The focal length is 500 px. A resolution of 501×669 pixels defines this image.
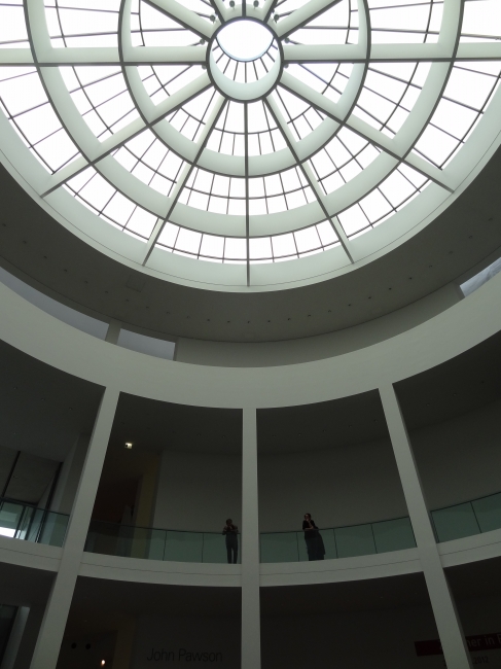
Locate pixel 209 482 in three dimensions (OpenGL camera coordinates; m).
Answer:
(-1.86, -6.66, -22.44)

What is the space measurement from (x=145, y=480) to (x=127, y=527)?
750 centimetres

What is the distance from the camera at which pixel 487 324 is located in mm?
16109

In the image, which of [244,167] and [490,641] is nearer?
[490,641]

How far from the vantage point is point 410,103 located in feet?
61.1

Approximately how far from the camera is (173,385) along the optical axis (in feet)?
63.2

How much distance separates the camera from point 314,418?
65.2 ft

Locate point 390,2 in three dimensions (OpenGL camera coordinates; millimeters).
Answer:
(4584, 10870, -16297)

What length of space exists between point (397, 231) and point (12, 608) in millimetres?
24204

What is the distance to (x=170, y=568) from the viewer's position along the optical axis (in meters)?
15.3

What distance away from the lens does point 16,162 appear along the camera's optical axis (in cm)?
1834

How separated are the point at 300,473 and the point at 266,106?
51.2ft

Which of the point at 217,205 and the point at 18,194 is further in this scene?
the point at 217,205

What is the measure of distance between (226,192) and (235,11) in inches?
304

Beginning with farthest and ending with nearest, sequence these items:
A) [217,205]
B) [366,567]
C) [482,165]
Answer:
[217,205]
[482,165]
[366,567]

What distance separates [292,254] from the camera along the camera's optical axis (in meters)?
24.2

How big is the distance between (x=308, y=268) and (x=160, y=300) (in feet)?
23.1

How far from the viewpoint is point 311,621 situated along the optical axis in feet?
60.9

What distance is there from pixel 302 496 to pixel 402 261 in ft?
36.6

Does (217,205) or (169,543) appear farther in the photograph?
(217,205)

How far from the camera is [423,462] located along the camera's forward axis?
819 inches

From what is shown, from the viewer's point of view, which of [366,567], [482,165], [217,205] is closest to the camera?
[366,567]

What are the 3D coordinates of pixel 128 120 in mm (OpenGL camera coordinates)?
(-4749, 8281, -19297)
